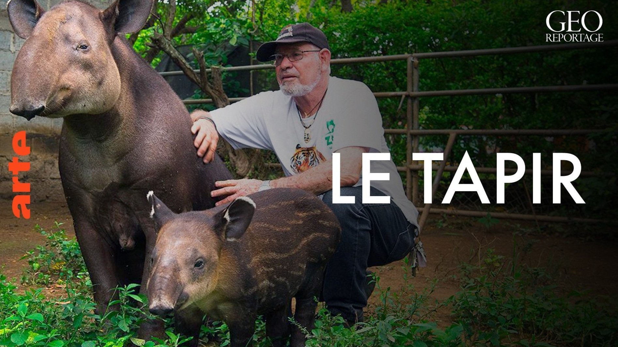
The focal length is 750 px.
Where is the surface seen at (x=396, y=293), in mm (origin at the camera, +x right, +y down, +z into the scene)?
(511, 702, 4379)

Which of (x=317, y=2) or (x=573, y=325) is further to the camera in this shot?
(x=317, y=2)

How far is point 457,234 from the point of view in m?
8.16

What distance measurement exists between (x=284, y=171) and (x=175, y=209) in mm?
1022

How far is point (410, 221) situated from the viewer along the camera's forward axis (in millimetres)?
4234

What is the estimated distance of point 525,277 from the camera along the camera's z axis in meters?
5.47

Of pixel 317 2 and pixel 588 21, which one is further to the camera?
pixel 317 2

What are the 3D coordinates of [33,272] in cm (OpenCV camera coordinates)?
(-199, 72, 541)

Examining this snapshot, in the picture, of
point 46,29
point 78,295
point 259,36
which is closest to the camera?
point 46,29

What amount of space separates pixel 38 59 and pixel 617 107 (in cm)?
379

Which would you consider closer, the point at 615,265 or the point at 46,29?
the point at 46,29

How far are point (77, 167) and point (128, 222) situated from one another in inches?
13.2

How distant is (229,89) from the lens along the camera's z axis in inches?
393

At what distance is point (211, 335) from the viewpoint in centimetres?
374

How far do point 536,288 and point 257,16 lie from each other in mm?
14502

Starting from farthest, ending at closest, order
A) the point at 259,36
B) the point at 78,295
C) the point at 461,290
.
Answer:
the point at 259,36 > the point at 461,290 > the point at 78,295

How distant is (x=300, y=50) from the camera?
4.14m

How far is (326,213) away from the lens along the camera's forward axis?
139 inches

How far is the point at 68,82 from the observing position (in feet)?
9.66

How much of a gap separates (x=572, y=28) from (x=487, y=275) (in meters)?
4.33

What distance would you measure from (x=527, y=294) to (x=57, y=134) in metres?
5.78

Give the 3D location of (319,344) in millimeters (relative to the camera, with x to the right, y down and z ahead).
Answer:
(43, 715, 3117)

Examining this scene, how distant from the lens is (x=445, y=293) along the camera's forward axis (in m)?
5.47
